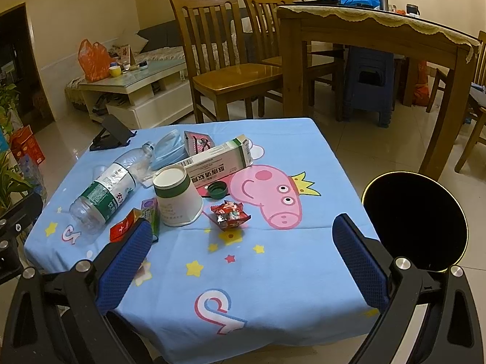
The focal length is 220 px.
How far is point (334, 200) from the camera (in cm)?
32.5
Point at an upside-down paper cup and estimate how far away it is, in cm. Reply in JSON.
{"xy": [176, 196], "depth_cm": 29.3}
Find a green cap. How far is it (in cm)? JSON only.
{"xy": [217, 189], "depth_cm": 36.8}
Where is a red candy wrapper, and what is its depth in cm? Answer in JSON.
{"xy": [229, 214], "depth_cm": 27.9}
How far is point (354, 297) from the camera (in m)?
0.190
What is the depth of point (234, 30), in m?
1.293
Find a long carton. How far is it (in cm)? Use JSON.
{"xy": [220, 158], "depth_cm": 37.5}
